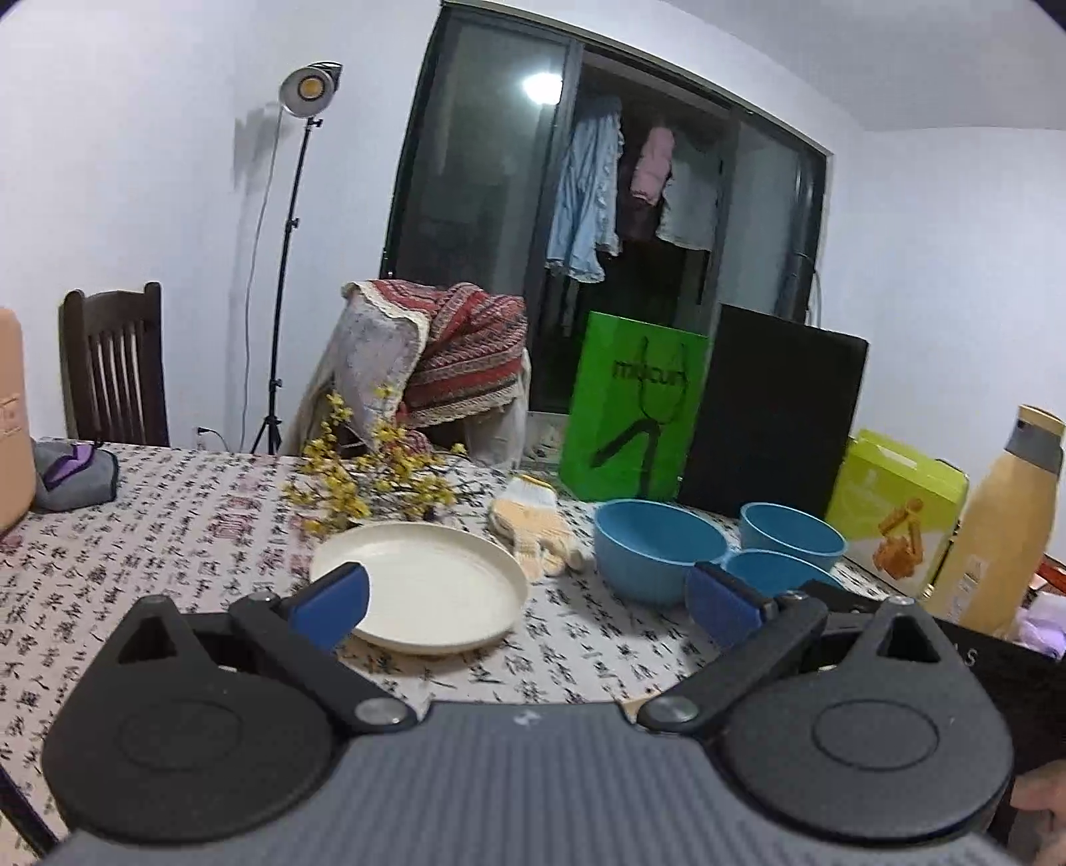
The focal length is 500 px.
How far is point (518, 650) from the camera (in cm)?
39.2
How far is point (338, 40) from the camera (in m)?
1.41
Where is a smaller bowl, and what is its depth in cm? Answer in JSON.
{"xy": [631, 557], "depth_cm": 44.6}
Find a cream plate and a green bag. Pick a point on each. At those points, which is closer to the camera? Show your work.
Cream plate: pixel (446, 590), depth ≈ 45.8 cm
Green bag: pixel (638, 389), depth ≈ 70.3 cm
Comparison: 45.8 < 70.3
Closer: cream plate
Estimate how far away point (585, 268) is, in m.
2.69
